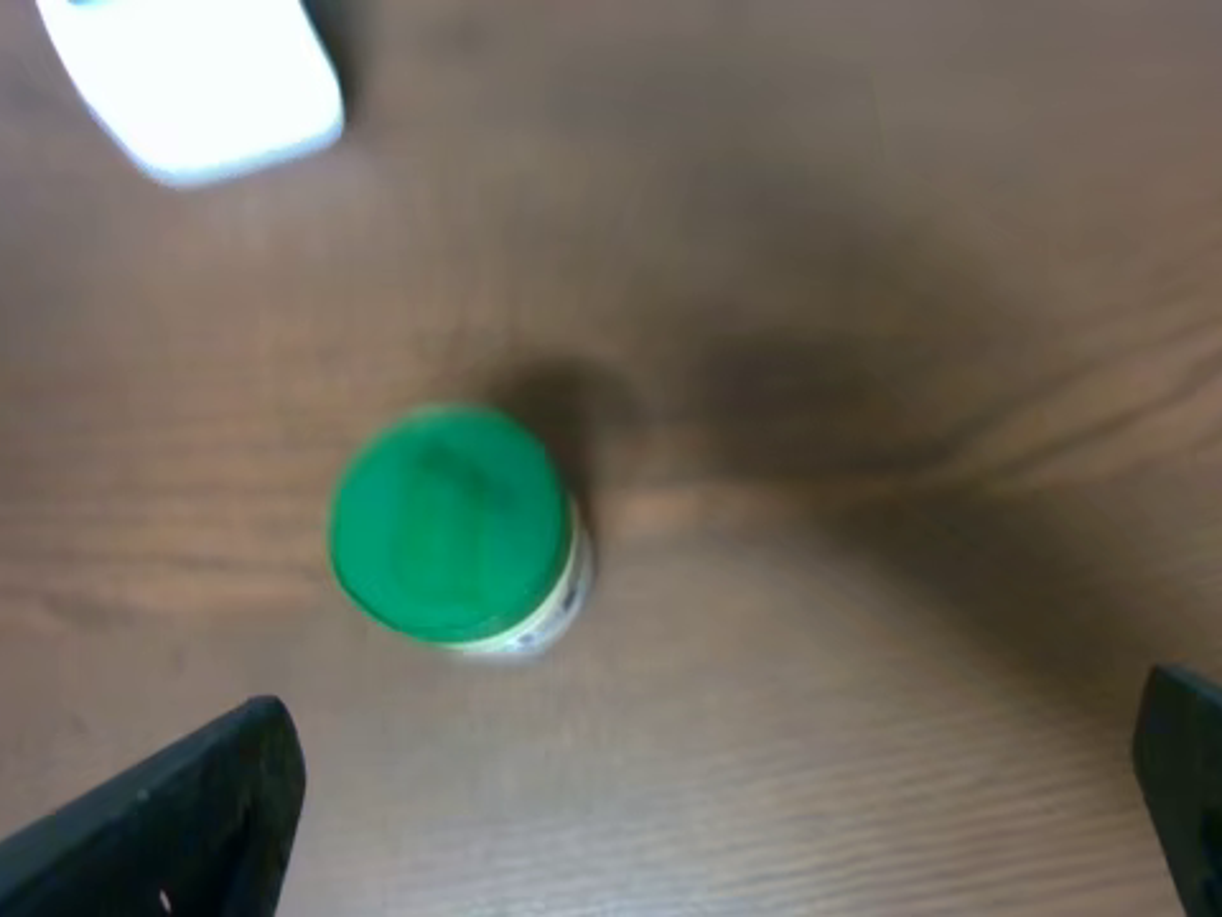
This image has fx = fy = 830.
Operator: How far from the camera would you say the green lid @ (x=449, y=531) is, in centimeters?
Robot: Somewhere near 22.4 centimeters.
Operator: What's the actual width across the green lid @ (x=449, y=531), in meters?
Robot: roughly 0.065 meters
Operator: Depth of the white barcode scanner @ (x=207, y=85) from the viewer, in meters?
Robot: 0.325 meters, roughly.
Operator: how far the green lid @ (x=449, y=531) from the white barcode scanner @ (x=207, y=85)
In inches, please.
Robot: About 9.2 inches.
